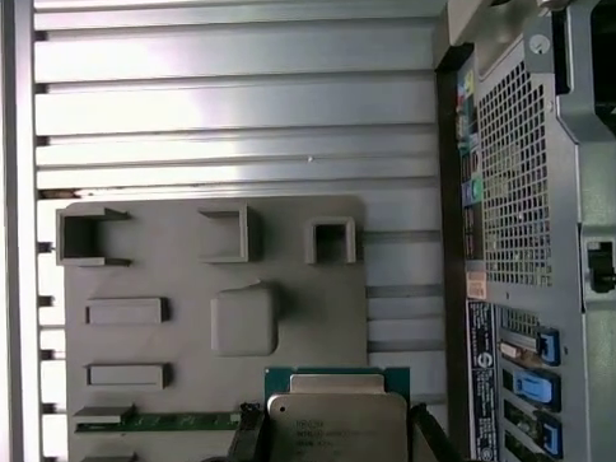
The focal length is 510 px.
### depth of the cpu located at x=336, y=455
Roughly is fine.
6 inches

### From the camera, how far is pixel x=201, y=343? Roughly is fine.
14 inches

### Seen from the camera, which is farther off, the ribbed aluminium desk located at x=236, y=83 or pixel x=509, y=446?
the ribbed aluminium desk located at x=236, y=83

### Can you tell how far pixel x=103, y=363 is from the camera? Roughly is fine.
14 inches

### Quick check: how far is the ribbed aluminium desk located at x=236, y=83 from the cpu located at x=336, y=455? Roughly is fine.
12 inches

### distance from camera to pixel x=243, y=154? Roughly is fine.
15 inches

